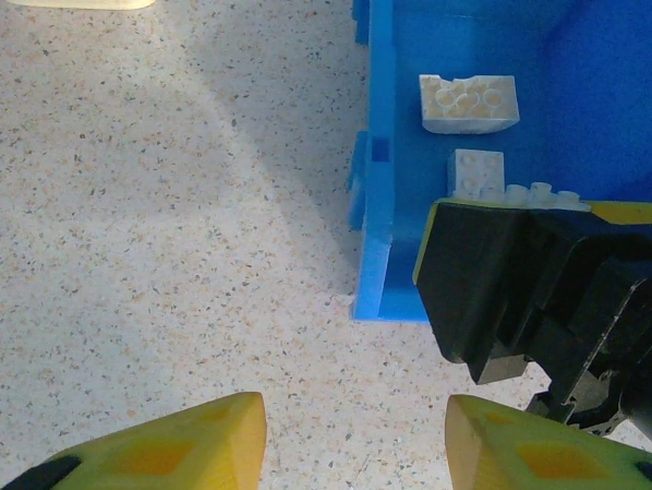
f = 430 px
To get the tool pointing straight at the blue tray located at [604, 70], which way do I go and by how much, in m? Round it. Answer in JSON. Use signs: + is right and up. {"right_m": 0.14, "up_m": 0.06}
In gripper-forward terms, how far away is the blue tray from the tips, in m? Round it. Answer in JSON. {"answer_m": 0.21}
